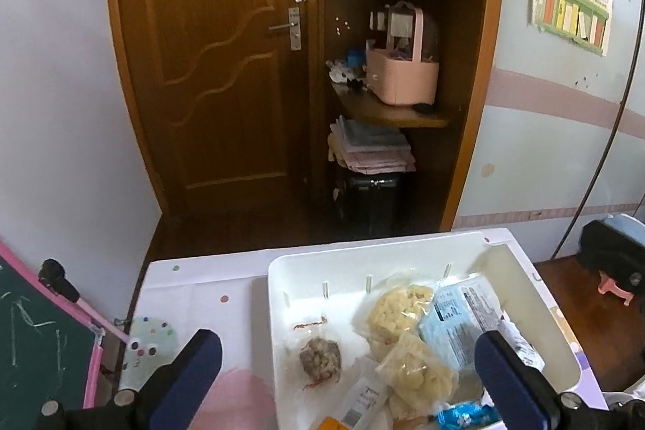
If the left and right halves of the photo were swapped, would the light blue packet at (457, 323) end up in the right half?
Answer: No
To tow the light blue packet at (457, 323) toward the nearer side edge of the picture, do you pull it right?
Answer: Yes
